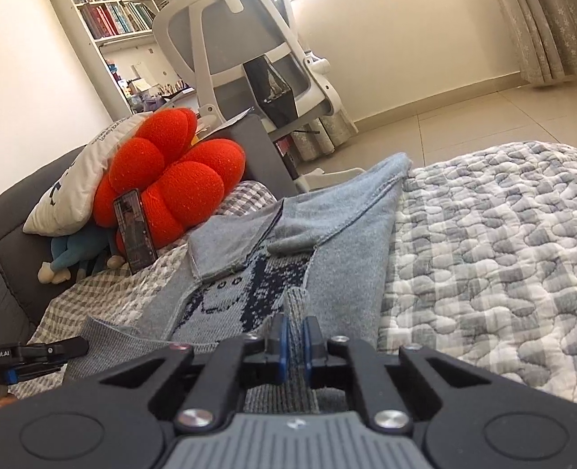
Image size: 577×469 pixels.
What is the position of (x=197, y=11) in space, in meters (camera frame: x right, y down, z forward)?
(-0.286, -0.695, 0.840)

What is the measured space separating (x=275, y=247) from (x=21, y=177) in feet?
3.843

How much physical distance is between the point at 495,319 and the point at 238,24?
1109 mm

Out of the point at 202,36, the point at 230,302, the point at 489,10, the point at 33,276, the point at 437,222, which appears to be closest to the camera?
the point at 437,222

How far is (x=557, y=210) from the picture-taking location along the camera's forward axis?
19.7cm

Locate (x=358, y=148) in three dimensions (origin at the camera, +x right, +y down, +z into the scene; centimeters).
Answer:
(41.1, -50.4, 188.5)

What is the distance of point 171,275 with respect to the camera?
48.3 centimetres

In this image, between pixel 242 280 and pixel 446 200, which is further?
pixel 242 280

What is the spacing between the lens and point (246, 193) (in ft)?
2.630

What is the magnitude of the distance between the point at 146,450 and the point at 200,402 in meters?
0.018

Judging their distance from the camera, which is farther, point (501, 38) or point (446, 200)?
point (501, 38)

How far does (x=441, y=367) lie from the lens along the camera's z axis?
0.073 meters

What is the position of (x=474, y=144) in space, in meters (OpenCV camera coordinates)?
(0.808, -0.395, 1.255)

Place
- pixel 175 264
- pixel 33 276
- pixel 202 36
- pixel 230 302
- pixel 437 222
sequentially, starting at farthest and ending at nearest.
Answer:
pixel 202 36 > pixel 33 276 > pixel 175 264 > pixel 230 302 > pixel 437 222

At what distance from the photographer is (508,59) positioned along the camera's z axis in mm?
1537

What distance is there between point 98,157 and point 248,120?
1.410 ft

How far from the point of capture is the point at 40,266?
0.746 m

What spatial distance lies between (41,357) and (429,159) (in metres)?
1.471

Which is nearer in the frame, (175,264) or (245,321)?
(245,321)

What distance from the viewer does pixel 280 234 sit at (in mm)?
359

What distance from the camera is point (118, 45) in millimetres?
1436

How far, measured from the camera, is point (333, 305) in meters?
0.227

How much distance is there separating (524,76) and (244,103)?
1.693 meters
